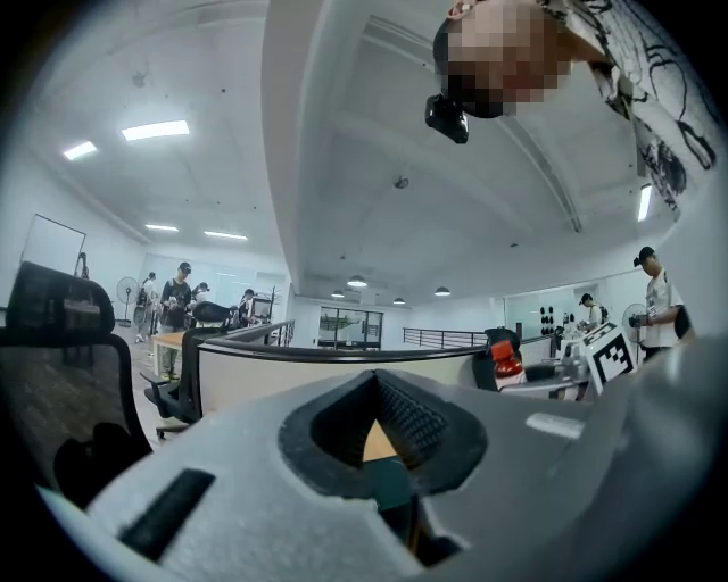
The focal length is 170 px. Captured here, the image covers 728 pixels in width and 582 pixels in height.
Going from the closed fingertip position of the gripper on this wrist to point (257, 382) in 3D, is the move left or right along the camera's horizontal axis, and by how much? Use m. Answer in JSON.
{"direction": "left", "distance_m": 0.415}

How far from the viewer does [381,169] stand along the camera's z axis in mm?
2481

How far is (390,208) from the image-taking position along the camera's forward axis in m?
3.44

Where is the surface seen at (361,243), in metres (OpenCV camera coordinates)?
(-0.222, -1.325, 4.997)

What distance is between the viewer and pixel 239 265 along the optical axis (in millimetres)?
4420

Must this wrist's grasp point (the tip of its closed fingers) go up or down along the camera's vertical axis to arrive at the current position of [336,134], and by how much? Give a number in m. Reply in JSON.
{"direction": "up", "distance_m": 2.176}

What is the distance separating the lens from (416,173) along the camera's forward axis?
2.47 meters

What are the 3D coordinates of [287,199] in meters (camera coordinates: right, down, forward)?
(-0.741, -0.810, 1.374)

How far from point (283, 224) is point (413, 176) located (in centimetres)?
222.7

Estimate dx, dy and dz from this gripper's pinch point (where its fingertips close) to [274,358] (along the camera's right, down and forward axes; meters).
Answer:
(-0.354, 0.207, 0.451)

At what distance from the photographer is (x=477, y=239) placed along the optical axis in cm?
412.7

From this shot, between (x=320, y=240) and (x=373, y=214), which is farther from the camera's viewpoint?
(x=320, y=240)

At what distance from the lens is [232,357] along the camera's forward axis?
497 millimetres

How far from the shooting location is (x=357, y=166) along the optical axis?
2.44 meters

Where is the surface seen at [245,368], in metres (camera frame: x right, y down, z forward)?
(-0.448, 0.294, 0.509)

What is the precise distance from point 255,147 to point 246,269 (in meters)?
3.54

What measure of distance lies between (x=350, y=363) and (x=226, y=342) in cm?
52.6

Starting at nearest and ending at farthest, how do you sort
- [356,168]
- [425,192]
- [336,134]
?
[336,134] → [356,168] → [425,192]

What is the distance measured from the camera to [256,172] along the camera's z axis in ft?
8.35

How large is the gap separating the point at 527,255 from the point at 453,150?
4.15m

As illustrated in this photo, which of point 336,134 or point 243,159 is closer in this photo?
point 336,134

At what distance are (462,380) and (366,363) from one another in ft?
2.21

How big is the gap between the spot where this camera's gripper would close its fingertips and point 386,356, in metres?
0.73

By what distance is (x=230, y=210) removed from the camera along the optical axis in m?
3.57

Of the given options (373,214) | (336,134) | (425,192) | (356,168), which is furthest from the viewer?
(373,214)

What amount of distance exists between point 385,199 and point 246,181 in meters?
2.90

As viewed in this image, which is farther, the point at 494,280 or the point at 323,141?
the point at 494,280
